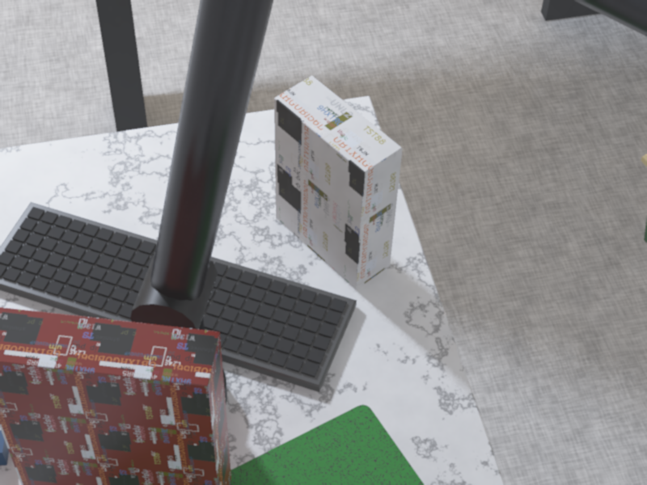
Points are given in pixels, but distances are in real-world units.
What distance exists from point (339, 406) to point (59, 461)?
32.6 cm

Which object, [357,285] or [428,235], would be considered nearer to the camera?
[357,285]

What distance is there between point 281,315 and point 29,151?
43.3 cm

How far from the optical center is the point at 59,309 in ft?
4.711

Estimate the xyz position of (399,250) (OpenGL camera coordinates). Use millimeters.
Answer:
(95, -11, -1503)

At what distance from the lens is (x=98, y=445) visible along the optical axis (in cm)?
115.8

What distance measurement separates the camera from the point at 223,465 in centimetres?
122.0

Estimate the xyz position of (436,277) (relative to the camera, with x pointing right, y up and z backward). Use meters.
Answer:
(0.229, -0.071, -2.460)

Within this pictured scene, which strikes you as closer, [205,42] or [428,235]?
[205,42]

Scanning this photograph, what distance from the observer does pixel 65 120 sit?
2715mm

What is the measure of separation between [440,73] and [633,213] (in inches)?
22.50

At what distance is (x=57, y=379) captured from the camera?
3.514 ft

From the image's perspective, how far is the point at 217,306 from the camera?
1423 mm

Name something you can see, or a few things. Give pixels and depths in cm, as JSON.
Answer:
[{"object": "box", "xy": [336, 180], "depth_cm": 135.5}]

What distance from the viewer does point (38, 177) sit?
156.6 cm

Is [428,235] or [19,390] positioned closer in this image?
[19,390]

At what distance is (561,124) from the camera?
2740 mm

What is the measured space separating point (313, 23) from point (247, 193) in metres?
1.458
